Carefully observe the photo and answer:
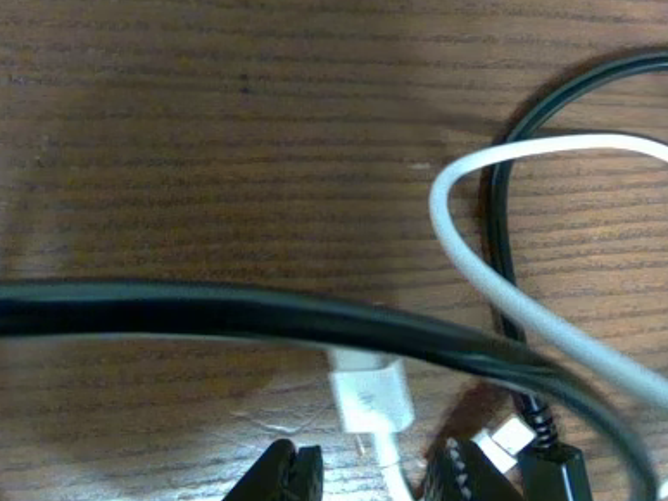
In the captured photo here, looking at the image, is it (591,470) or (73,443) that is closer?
(73,443)

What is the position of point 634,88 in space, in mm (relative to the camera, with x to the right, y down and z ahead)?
(69, -37, 126)

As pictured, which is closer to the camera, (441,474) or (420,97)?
(441,474)

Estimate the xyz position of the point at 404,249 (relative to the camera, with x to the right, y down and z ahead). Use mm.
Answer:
(15, 0, 117)

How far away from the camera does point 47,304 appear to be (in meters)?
0.10

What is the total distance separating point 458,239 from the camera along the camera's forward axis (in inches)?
4.66

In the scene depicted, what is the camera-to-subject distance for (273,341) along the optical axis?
0.362ft

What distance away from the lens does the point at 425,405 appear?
4.73 inches

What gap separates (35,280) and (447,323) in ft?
0.26

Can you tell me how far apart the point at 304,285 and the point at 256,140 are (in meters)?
0.03

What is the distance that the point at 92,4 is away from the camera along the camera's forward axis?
0.10 metres

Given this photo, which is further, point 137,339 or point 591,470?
point 591,470

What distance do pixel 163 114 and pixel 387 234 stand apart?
49 mm

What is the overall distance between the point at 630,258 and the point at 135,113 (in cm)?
11.2

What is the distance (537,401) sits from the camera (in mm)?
122

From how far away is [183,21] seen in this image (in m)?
0.11

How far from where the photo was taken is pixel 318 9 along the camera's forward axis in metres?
0.11

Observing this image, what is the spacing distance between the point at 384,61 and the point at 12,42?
0.07 m

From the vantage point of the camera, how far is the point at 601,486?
0.13 metres

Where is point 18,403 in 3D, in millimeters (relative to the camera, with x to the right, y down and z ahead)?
(-57, 28, 105)

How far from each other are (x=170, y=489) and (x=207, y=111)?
74 mm
